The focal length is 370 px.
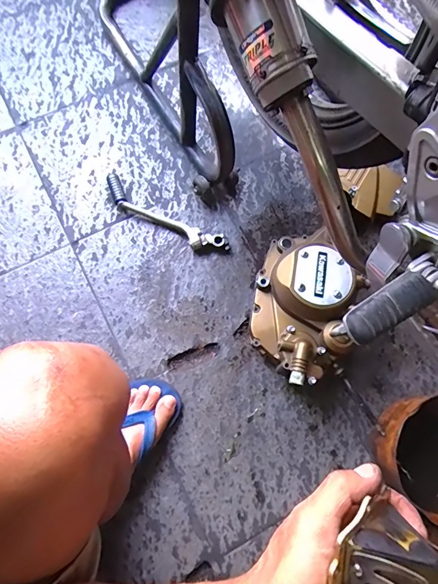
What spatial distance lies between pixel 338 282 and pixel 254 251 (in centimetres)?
17.4

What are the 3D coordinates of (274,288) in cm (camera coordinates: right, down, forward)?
(9.4, -0.7, 62.0)

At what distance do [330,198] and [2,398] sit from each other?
1.095 feet

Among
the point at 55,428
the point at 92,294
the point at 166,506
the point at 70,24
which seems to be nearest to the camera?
the point at 55,428

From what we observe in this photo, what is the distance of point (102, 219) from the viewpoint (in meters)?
0.712

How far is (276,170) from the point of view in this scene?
2.461 feet

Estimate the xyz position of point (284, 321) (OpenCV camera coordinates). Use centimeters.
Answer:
(11.1, 5.1, 62.5)

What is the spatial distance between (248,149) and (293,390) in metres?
0.489

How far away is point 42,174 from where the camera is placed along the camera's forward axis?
73.4cm

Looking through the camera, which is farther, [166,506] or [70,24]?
[70,24]

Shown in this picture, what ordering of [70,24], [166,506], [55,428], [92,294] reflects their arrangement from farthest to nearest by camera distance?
[70,24]
[92,294]
[166,506]
[55,428]

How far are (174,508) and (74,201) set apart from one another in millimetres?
578

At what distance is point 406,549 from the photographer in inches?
8.17

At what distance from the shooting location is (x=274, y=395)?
637 mm

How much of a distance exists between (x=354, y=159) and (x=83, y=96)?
598 millimetres

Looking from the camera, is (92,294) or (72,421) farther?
(92,294)

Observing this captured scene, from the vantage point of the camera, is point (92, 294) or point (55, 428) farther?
point (92, 294)

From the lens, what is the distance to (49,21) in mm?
836

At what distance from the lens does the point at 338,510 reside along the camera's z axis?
22.3 centimetres

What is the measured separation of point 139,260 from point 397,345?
50.0 centimetres

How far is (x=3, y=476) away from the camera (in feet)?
0.600

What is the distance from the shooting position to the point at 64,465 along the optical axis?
0.641 feet

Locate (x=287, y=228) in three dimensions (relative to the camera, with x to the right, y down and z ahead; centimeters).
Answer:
(13.5, -12.5, 72.1)
